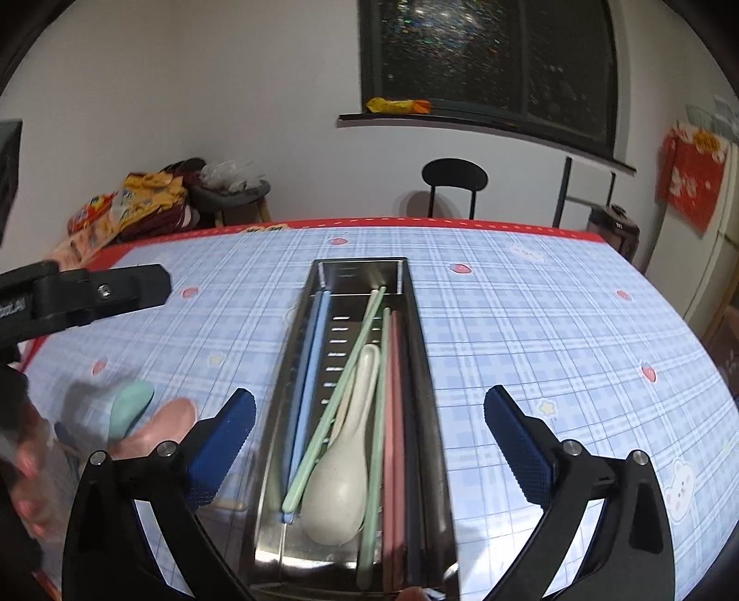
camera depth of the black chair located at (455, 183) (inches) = 36.6
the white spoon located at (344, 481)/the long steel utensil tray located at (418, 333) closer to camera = white spoon
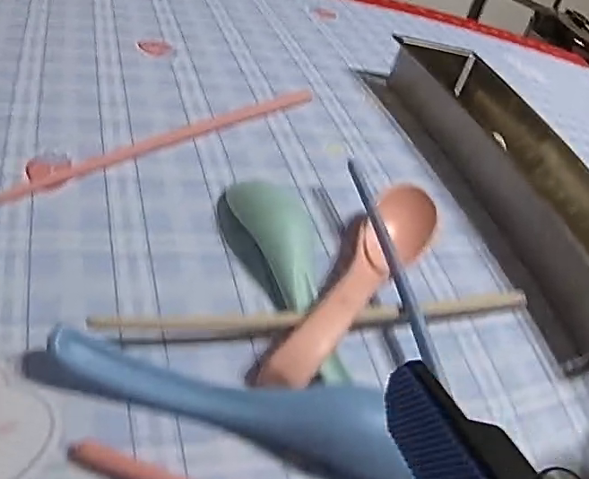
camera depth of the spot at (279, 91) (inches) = 14.6
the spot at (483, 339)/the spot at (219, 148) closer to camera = spot at (483, 339)
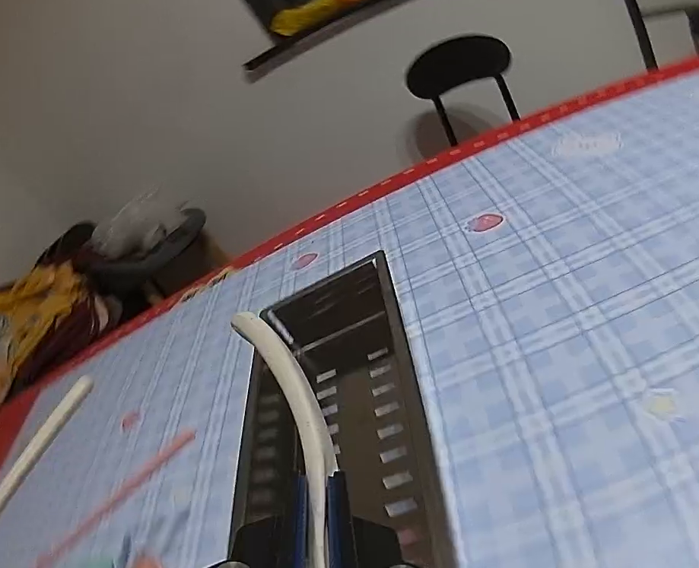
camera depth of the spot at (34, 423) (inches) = 20.7
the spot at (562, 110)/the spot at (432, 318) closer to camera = spot at (432, 318)
